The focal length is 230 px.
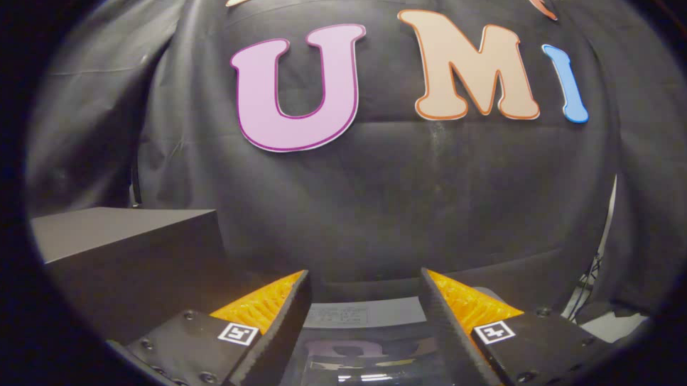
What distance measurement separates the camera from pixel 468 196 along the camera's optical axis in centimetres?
39.6

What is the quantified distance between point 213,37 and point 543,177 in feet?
2.88

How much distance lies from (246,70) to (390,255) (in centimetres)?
51.4

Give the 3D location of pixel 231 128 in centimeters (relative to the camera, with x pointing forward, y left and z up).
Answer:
(40.6, 22.5, 14.2)

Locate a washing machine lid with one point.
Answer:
(366,371)

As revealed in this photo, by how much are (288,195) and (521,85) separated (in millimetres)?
562

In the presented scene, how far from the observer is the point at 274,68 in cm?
38.2

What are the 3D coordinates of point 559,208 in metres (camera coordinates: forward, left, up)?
(0.382, -0.516, -0.052)

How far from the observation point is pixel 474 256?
415 mm

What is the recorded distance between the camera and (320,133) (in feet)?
1.29

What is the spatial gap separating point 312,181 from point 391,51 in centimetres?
32.4

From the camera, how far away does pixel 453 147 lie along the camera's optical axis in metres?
0.38

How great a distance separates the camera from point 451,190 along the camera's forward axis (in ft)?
1.30

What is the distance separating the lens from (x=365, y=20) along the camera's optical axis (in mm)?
353

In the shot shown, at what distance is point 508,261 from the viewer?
0.41 m

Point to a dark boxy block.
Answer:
[124, 251]
